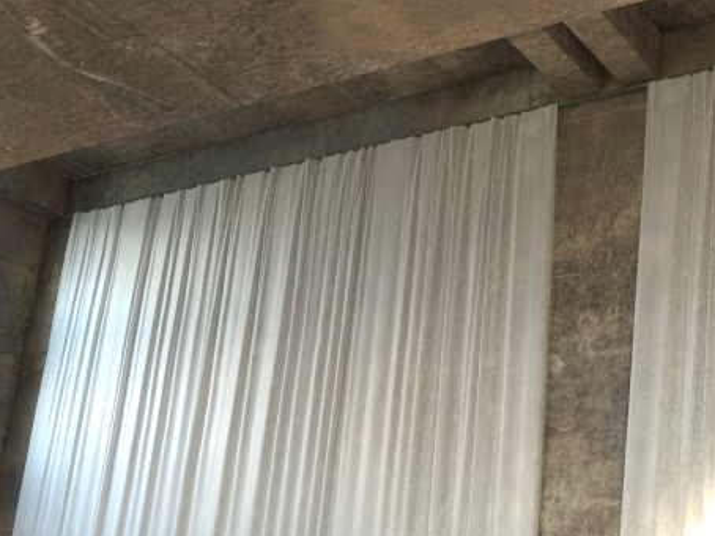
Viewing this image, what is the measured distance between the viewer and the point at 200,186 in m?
18.2

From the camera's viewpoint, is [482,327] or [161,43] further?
[482,327]

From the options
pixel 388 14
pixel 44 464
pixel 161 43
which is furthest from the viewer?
pixel 44 464

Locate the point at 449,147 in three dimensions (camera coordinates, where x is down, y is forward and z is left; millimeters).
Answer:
(-1369, 15937, -1061)

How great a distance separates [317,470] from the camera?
1528 centimetres

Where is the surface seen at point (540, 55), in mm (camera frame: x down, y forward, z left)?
(-2212, 14599, -1929)

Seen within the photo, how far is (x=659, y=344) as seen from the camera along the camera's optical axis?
13284 millimetres

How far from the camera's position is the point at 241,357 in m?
16.6

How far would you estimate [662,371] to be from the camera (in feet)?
43.1

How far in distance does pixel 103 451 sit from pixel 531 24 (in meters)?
13.4

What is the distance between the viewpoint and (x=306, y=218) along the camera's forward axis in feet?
55.3

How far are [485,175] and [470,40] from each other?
1029 centimetres

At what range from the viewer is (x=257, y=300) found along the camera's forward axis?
16906 mm

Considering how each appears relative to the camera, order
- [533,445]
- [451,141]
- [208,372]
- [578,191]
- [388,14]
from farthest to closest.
1. [208,372]
2. [451,141]
3. [578,191]
4. [533,445]
5. [388,14]

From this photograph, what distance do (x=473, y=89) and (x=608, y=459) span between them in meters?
5.04

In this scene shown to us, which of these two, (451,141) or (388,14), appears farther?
(451,141)

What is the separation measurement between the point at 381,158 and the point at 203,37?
1111cm

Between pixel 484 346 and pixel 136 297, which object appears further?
pixel 136 297

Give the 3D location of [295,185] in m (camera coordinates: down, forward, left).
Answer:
(-1.00, 17.24, 0.75)

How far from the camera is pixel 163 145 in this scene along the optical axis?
62.1 ft

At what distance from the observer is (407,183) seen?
16102mm

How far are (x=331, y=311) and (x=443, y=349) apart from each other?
1.82 m

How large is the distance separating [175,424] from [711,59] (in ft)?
25.0
